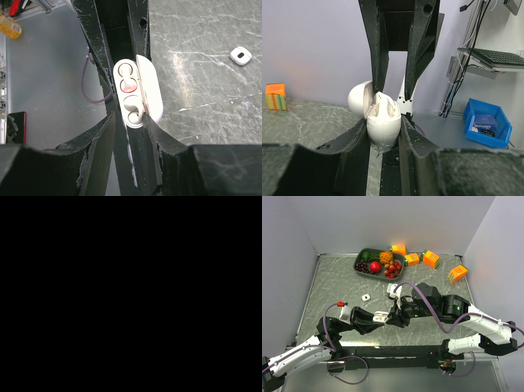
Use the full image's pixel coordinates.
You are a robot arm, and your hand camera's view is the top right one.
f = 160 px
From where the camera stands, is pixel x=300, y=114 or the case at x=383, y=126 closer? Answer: That's the case at x=383, y=126.
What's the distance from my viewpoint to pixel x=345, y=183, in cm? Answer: About 6.6 cm from the camera.
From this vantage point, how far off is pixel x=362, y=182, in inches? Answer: About 4.0 in.
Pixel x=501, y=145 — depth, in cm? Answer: 63.3 cm, roughly.
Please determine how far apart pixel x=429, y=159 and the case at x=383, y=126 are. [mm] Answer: Estimated: 65 mm.
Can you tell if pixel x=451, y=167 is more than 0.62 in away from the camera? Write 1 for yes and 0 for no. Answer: 1
